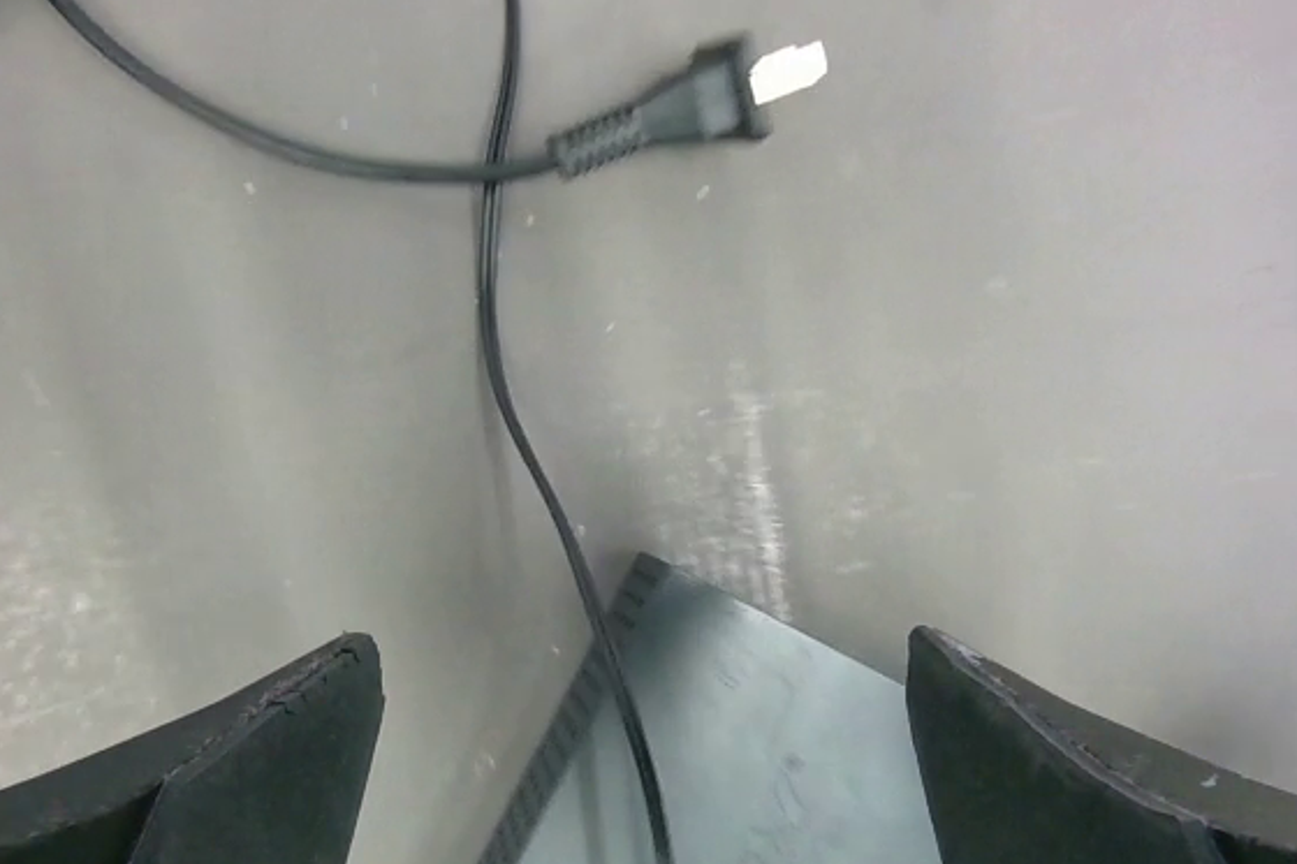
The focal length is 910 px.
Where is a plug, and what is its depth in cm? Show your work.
Position in the image: (707, 103)
Edge pixels: (582, 122), (824, 71)
Apparent size = √((824 - 582)² + (122 - 71)²) = 247 px
Real size ≈ 5.0 cm
Distance from the camera = focal length × real size / apparent size = 910 × 5.0 / 247 = 18.4 cm
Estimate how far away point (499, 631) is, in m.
0.200
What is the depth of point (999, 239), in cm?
21.7
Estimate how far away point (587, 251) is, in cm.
19.5
